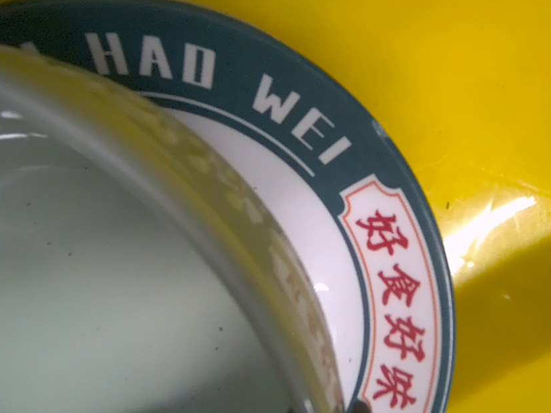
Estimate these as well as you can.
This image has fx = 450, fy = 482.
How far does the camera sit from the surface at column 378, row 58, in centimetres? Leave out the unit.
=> 16.1
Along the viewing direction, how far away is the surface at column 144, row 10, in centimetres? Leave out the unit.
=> 12.0
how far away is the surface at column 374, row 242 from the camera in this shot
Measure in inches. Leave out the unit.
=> 5.6
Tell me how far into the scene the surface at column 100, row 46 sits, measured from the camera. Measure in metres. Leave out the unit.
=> 0.125
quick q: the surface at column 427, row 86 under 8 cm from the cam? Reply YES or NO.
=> NO
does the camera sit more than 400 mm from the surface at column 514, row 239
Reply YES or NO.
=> NO
